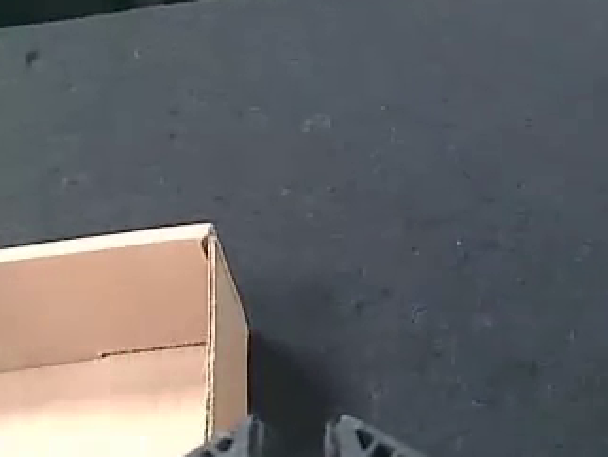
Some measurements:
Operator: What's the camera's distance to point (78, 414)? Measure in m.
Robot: From the viewpoint of this photo, point (78, 414) is 0.271 metres away.
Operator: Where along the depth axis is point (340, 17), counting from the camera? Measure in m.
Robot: The range from the camera to point (340, 17) is 0.389 metres.
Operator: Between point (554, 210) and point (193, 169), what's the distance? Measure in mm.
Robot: A string stretched from point (554, 210) to point (193, 169) would measure 139 millimetres.
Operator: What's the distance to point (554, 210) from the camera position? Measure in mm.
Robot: Point (554, 210) has a depth from the camera of 293 millimetres.
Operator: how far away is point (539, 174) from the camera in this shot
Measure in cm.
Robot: The range from the camera to point (539, 174) is 30.5 centimetres.
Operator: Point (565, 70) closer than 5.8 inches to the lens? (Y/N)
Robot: N
